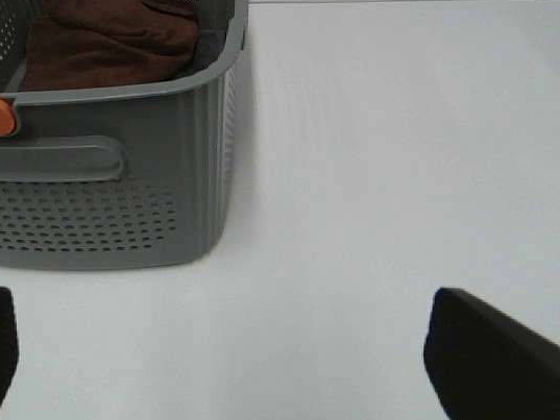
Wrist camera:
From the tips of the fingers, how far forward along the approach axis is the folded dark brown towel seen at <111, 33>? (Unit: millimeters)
405
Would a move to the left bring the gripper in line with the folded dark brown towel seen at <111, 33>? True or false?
true
